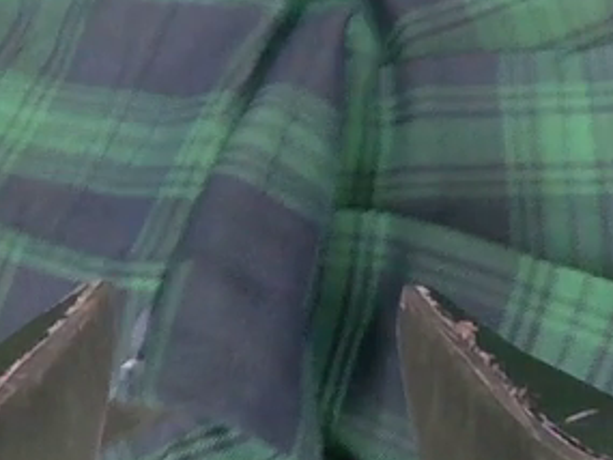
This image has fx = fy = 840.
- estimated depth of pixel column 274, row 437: 23 cm
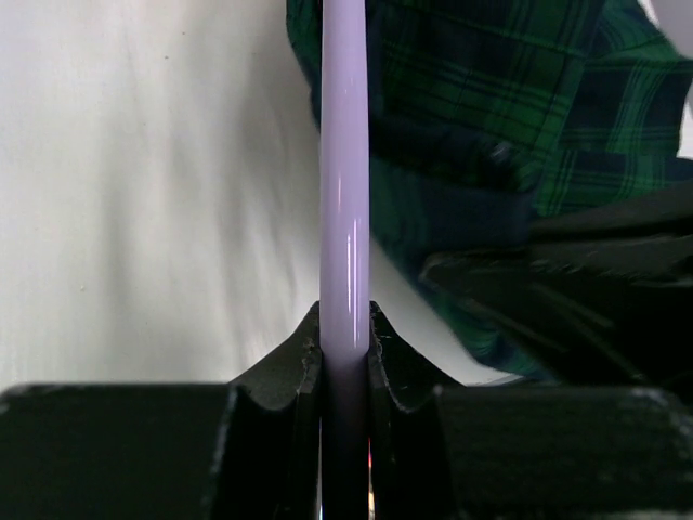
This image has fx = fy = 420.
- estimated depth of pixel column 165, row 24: 26 cm
